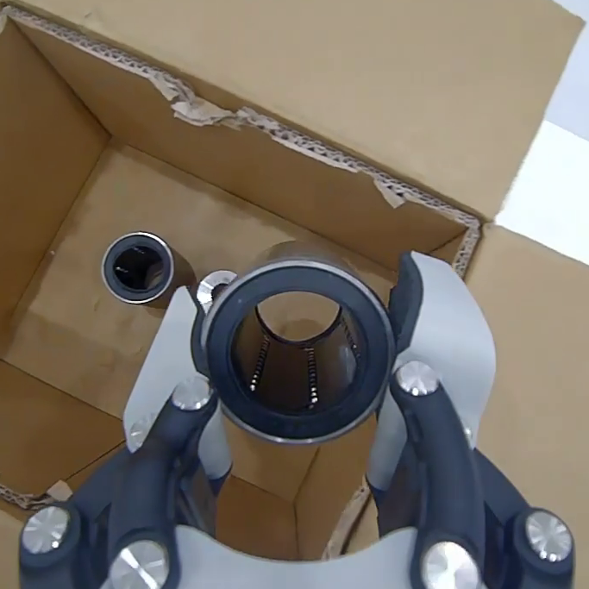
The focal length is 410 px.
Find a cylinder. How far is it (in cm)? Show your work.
Position in the image: (141, 269)
Edge pixels: (120, 298), (171, 247)
Size in the image = sqrt((171 - 120)^2 + (298 - 247)^2) = 72 px
True size ≈ 5.0 cm
Depth = focal length * true size / size in the image = 410 * 5.0 / 72 = 28.5 cm
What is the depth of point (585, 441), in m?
0.199
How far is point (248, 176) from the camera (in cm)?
30.6
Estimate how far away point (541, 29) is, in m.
0.215
